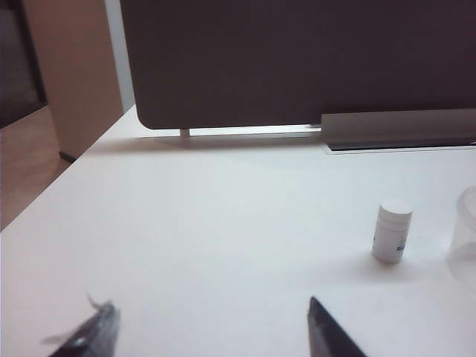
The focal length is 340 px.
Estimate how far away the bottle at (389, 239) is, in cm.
37.8
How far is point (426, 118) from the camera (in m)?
0.76
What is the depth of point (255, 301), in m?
0.33
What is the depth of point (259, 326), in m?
0.30
